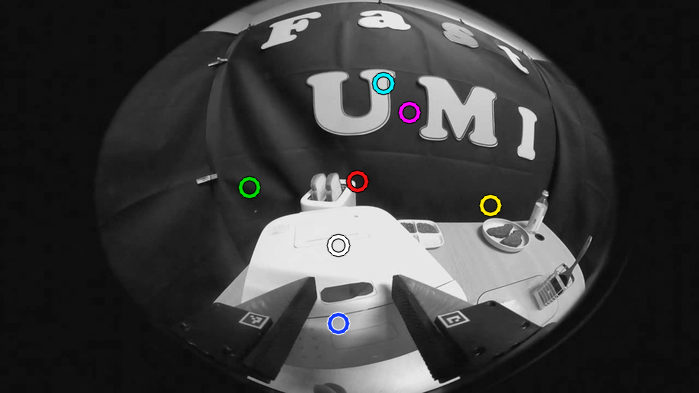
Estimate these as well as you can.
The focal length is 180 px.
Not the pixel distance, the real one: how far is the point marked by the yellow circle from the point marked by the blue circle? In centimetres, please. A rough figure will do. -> 73
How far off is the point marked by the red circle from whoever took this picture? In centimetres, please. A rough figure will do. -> 64
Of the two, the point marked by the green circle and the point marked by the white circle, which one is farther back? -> point marked by the green circle
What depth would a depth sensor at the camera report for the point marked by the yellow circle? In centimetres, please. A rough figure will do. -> 55
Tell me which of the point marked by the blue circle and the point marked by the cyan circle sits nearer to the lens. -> point marked by the blue circle
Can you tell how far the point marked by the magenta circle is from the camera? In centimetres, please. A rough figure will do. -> 52
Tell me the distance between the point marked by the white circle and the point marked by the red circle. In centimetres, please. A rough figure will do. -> 44
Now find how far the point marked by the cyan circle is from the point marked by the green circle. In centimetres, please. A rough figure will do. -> 73
